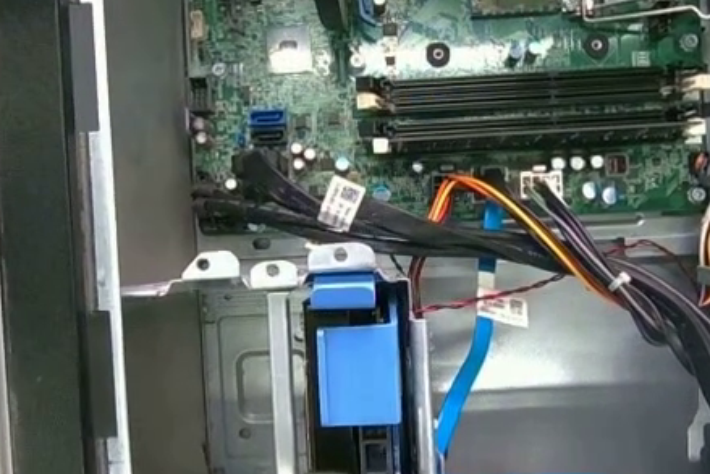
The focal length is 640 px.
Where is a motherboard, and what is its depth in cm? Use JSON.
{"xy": [390, 36], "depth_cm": 30.6}
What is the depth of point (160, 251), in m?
0.238
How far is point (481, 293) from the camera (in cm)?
25.9
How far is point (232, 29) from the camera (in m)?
0.308
